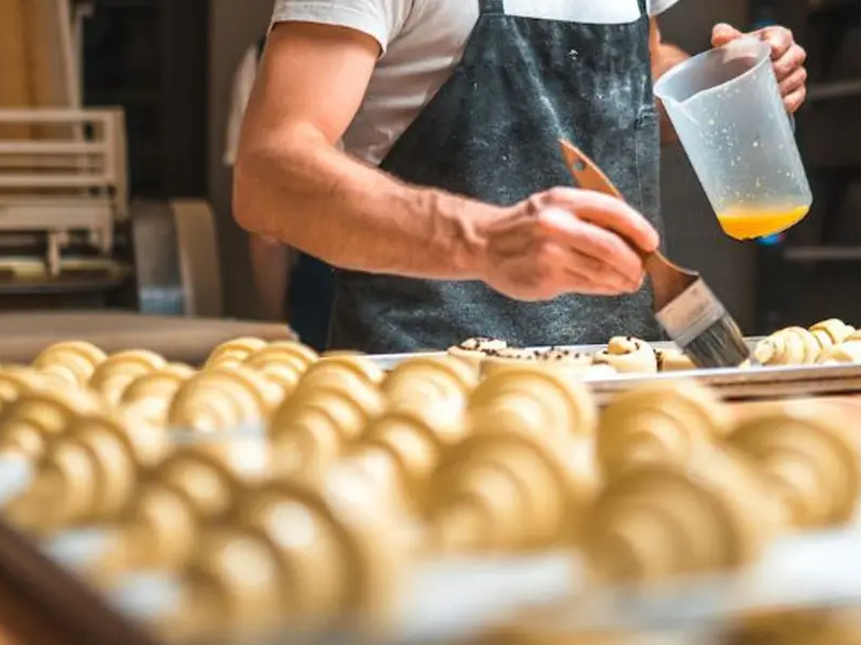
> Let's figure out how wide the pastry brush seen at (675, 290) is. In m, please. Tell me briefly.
Looks like 0.04 m.
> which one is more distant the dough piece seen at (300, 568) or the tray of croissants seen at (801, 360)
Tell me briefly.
the tray of croissants
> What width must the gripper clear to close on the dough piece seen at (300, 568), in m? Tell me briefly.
Roughly 0.07 m.
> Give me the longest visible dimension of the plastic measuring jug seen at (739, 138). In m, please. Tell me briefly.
0.15 m or so.
